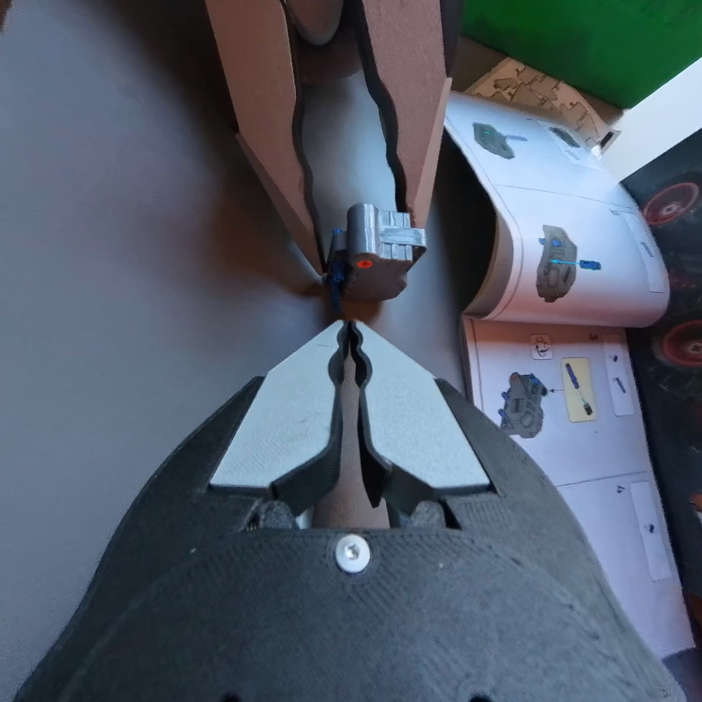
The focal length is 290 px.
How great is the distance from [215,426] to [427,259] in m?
0.152

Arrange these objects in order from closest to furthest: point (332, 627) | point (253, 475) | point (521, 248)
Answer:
point (332, 627) → point (253, 475) → point (521, 248)

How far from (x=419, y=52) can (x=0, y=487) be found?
0.221 metres

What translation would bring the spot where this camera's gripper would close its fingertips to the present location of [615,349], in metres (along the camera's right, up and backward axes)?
(0.179, -0.013, -0.045)

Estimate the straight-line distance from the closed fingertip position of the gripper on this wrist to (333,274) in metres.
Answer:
0.027

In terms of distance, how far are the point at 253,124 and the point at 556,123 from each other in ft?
0.791

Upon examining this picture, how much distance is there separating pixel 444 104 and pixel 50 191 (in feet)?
0.581

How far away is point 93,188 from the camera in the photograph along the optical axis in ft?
0.463

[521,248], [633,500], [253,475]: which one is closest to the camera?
[253,475]

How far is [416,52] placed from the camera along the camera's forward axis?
103 millimetres

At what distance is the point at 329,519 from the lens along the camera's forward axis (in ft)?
0.452

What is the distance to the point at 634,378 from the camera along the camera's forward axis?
0.650 feet

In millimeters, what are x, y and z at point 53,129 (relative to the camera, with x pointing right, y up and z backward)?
(-143, 106, -141)

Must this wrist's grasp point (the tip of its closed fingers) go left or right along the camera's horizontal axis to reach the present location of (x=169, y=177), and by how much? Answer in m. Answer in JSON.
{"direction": "left", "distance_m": 0.093}

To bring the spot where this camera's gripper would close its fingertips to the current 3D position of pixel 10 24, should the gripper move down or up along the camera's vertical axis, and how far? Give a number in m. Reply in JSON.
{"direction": "up", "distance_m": 0.148}

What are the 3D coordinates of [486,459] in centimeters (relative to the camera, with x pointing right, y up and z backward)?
(3.2, -2.6, -7.0)

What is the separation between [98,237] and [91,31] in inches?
4.68

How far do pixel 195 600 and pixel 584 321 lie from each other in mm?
216

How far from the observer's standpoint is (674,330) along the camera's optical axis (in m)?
0.178

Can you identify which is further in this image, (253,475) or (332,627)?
(253,475)

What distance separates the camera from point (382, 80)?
106 mm

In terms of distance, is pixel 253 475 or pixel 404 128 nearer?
pixel 253 475

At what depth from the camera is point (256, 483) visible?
64 mm

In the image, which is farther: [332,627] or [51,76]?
[51,76]

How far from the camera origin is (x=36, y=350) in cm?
12.3

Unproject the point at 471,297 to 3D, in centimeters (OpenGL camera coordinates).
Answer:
(7.5, 3.3, -18.3)

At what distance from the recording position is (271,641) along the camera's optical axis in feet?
0.133
